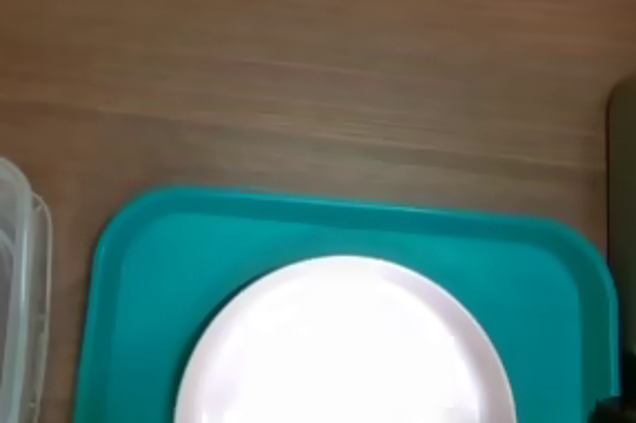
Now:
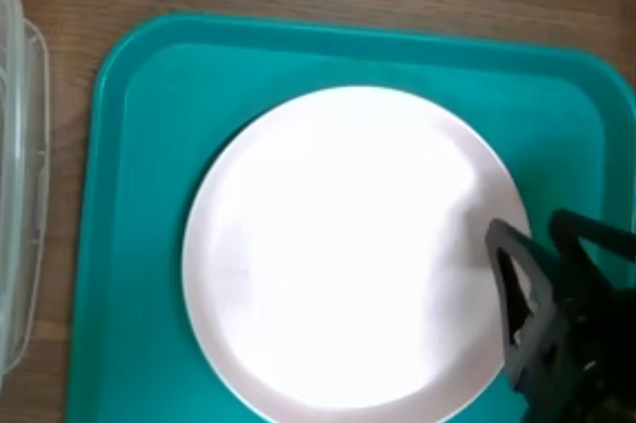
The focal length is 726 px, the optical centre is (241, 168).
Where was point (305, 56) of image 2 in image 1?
[293, 225]
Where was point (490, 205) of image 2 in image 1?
[473, 374]
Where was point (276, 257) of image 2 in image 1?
[266, 421]
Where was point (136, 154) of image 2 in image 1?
[132, 319]
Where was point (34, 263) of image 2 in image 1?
out of view
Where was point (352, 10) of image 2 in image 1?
[336, 181]
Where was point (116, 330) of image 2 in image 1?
out of view
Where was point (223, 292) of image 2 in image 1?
out of view
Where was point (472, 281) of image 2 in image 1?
out of view
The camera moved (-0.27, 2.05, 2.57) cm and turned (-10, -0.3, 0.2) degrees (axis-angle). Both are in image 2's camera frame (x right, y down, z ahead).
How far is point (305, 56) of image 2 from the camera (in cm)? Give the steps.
Match in image 1: (293, 225)
Lens distortion: small
Without the rotation = (293, 225) rotated by (10, 0.3, -0.2) degrees = (297, 98)
Disparity in y = 98 - 56 = 42 px
Pixels from centre = 98 - 168 = -70 px
Depth = (focal length × move down - pixels from centre × move ahead) / disparity = (726 × 2.05 - (-70) × 2.57) / 42 = (1488.3 - (-179.9)) / 42 = 1668.2 / 42 = 39.7 cm
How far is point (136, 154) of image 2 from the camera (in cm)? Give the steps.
Match in image 1: (132, 319)
Lens distortion: small
Without the rotation = (132, 319) rotated by (10, 0.3, -0.2) degrees = (138, 190)
Disparity in y = 190 - 154 = 36 px
Pixels from centre = 190 - 168 = 22 px
Depth = (focal length × move down - pixels from centre × move ahead) / disparity = (726 × 2.05 - 22 × 2.57) / 36 = (1488.3 - 56.54) / 36 = 1431.76 / 36 = 39.8 cm
